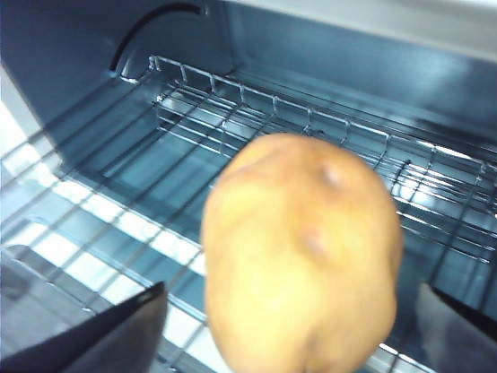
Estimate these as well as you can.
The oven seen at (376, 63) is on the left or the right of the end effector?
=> right
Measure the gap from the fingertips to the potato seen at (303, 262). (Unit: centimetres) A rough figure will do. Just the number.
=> 3
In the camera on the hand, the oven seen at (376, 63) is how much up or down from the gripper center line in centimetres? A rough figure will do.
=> up by 7
